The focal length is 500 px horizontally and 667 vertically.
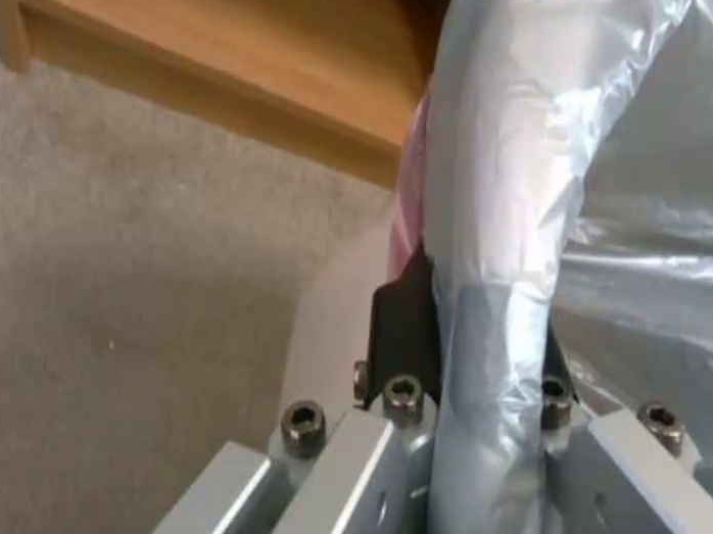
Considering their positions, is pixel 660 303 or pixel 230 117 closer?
pixel 660 303

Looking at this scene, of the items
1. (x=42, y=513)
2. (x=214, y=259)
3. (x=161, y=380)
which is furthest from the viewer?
(x=214, y=259)

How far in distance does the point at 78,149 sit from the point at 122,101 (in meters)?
0.052

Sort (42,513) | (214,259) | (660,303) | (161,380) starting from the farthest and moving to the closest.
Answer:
(214,259) → (161,380) → (42,513) → (660,303)

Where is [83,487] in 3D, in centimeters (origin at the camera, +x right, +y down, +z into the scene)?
(-18.2, 11.1, 35.5)

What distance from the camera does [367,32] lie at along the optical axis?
1.744ft

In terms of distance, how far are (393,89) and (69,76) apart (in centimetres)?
29.0

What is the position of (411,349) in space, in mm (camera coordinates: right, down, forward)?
(12, 14, 113)

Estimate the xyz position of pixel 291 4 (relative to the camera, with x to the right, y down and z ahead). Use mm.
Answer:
(-62, -192, 497)

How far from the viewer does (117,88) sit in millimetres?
461

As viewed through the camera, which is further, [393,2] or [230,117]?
[393,2]

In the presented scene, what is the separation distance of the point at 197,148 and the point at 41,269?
0.482 feet

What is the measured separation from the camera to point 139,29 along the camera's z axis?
414 mm

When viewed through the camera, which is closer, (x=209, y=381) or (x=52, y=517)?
(x=52, y=517)

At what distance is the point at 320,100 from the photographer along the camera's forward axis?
47.2 cm

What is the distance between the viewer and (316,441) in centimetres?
9.7

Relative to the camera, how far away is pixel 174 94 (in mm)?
465

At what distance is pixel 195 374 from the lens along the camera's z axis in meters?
0.409

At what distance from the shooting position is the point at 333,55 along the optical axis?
1.637 feet

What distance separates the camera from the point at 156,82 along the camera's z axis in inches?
17.95

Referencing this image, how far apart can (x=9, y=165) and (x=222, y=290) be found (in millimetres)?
169

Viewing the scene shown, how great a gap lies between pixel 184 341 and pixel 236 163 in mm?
141

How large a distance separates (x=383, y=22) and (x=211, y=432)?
359 mm
